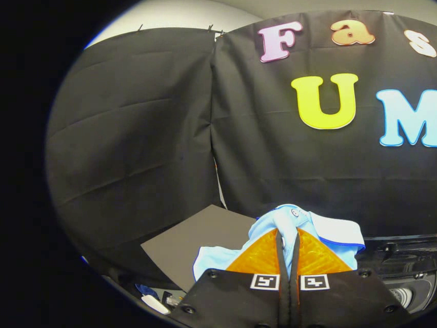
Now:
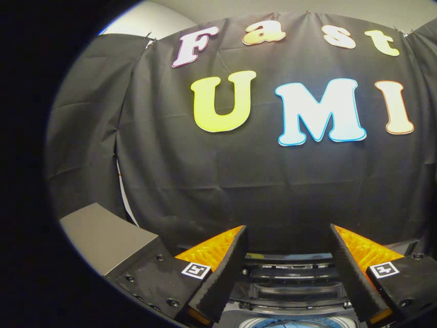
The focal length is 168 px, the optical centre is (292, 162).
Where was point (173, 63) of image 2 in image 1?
[261, 58]
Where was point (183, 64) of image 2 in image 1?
[274, 60]
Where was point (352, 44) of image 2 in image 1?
[433, 52]
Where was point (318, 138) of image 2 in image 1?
[413, 142]
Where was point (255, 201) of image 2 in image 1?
[355, 192]
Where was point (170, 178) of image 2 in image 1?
[274, 169]
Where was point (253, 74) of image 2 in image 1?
[355, 77]
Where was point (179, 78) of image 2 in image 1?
[274, 74]
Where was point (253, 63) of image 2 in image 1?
[349, 65]
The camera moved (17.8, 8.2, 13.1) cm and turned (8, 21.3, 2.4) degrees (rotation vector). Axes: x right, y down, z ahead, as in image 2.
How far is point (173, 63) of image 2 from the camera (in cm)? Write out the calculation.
Match in image 1: (261, 58)
Lens distortion: too large to triangulate
Estimated depth ≈ 58.7 cm
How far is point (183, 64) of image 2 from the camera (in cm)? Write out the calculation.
Match in image 1: (274, 60)
Lens distortion: too large to triangulate
Estimated depth ≈ 60.1 cm
